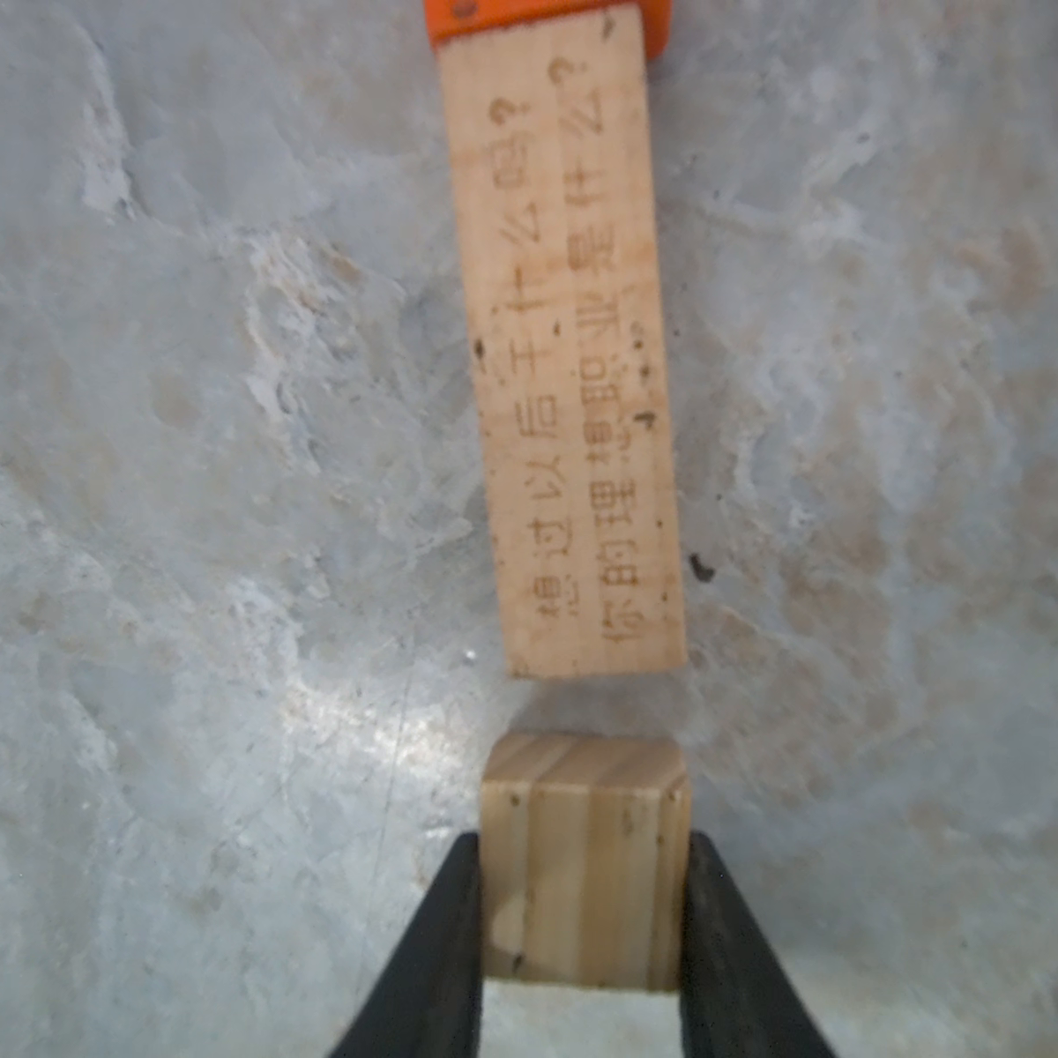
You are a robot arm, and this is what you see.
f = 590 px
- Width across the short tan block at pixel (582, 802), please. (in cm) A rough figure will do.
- 3 cm
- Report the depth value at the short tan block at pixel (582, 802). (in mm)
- 83 mm
